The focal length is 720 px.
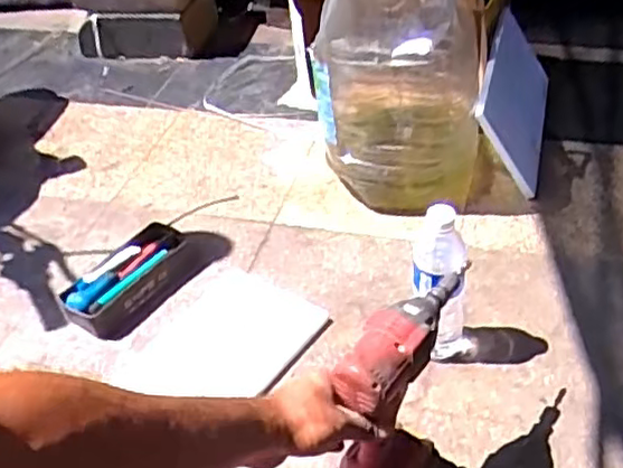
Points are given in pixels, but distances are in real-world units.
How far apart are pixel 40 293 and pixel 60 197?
0.217m

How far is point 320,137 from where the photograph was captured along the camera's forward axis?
1.361m

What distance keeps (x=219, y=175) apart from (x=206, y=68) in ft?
0.902

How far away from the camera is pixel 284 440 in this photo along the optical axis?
60.0cm

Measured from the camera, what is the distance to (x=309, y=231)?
1167mm

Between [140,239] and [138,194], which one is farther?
[138,194]

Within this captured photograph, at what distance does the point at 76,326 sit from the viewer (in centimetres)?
102.1

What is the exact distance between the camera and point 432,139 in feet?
3.650

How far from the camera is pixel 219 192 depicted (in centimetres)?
124.3

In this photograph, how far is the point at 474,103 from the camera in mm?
1129

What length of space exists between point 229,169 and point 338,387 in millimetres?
771

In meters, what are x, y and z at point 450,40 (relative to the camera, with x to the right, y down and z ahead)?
(0.198, -0.276, 1.027)

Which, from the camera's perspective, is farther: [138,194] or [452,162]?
[138,194]

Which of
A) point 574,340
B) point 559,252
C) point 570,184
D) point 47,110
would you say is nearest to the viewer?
point 574,340

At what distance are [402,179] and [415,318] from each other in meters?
0.501

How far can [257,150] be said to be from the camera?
51.52 inches

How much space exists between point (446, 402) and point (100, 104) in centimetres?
93.8

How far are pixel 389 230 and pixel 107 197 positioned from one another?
1.572ft

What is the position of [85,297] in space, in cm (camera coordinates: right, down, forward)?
(-30.9, 8.7, 100.8)

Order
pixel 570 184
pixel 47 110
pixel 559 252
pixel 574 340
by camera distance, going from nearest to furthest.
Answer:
pixel 574 340
pixel 559 252
pixel 570 184
pixel 47 110

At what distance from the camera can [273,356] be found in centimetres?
100.8

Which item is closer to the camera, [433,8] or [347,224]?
[433,8]

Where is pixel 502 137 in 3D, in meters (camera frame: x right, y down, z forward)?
(0.340, -0.172, 1.275)
